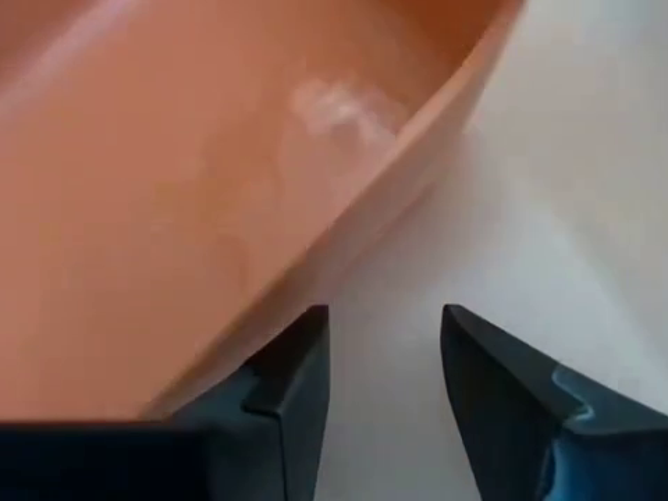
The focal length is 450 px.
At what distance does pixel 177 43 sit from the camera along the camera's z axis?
0.18 m

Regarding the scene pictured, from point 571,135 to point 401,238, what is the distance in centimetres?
6.7

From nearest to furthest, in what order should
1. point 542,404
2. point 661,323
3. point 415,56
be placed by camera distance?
point 542,404, point 661,323, point 415,56

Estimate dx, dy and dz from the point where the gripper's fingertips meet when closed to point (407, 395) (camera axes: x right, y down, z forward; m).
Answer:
(0.009, 0.027, 0.030)

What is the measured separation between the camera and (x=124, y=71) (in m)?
0.18

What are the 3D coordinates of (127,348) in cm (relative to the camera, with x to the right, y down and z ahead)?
(-7.3, 3.5, 16.1)

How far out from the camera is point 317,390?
0.264 feet

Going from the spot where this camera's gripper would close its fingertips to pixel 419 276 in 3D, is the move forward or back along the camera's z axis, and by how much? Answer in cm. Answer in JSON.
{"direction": "forward", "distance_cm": 3.8}

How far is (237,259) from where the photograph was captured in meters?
0.16

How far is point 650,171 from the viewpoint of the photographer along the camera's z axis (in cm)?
14.0

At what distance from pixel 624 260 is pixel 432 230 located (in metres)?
0.06

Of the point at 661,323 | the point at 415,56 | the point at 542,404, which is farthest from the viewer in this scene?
the point at 415,56

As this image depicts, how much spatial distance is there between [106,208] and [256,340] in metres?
0.08

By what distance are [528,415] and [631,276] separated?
9.2 cm

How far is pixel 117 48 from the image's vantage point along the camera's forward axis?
0.603 feet

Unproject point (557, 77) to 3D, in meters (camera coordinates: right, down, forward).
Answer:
(0.078, -0.061, 0.153)

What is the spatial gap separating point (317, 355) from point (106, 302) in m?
0.12

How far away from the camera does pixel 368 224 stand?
6.01 inches

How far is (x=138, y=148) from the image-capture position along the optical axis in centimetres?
17.5

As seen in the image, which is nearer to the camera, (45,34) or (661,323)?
(661,323)

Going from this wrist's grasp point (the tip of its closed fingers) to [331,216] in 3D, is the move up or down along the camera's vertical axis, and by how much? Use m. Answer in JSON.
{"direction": "up", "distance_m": 0.030}

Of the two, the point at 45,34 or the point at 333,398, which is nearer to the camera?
the point at 333,398

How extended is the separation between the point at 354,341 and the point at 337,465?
0.125 feet

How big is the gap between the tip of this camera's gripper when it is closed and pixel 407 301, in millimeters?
38

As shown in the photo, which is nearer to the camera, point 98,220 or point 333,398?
point 333,398

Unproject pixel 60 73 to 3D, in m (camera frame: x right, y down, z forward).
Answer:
(-0.112, -0.073, 0.186)

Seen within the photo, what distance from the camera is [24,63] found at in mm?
188
